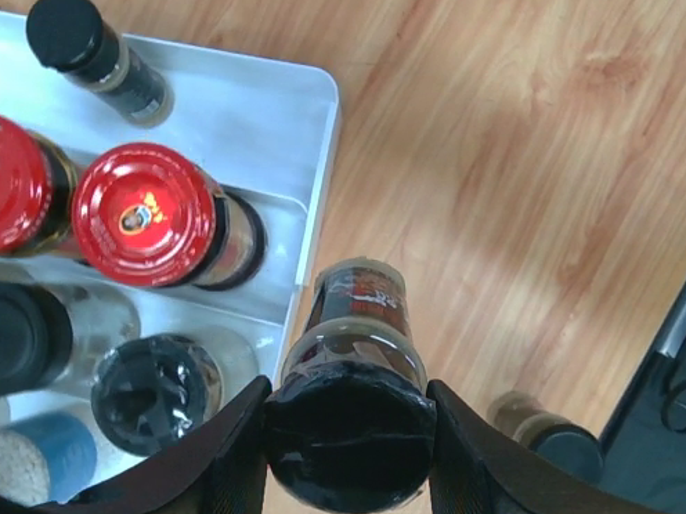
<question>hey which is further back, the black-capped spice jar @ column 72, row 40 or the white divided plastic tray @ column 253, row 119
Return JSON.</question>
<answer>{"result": "white divided plastic tray"}</answer>
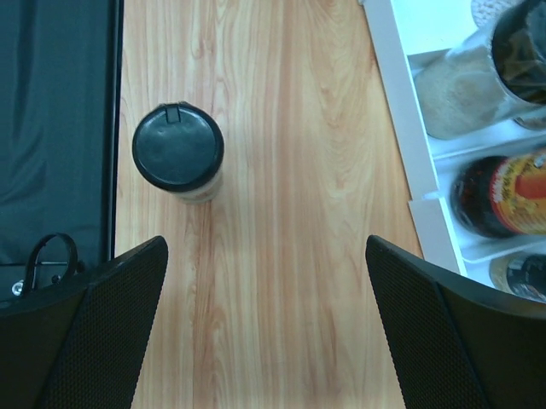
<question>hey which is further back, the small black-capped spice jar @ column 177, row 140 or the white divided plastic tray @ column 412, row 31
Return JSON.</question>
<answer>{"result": "white divided plastic tray"}</answer>
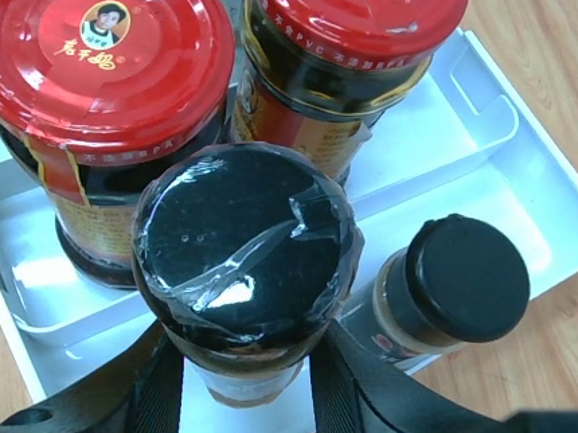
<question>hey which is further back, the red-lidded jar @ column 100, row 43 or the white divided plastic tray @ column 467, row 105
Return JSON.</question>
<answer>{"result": "white divided plastic tray"}</answer>
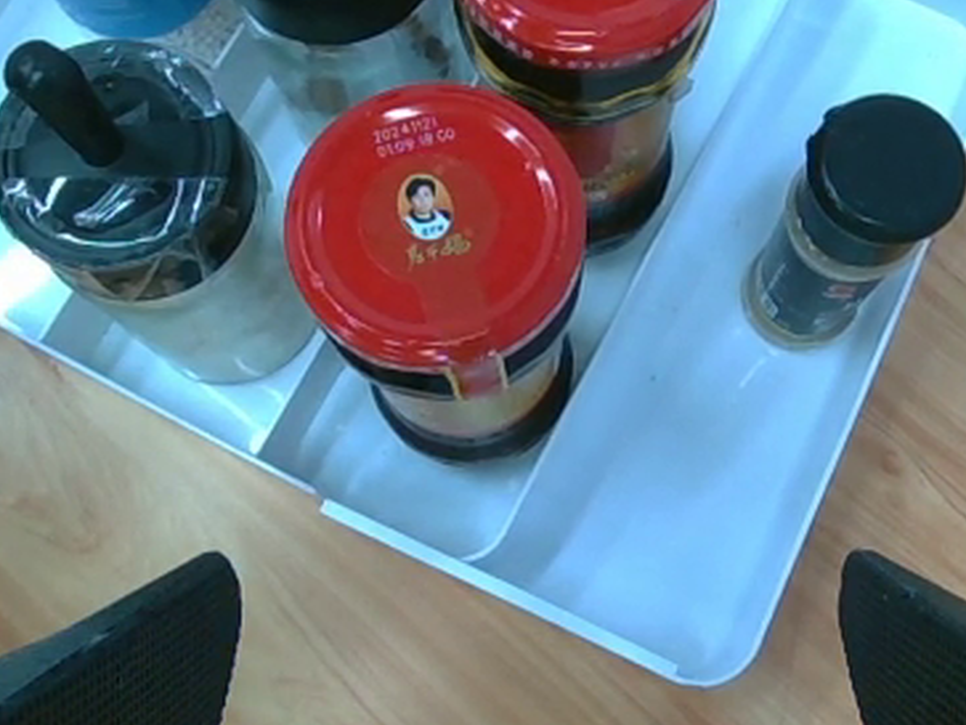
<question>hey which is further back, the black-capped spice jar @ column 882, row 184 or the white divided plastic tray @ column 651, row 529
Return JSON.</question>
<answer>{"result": "white divided plastic tray"}</answer>
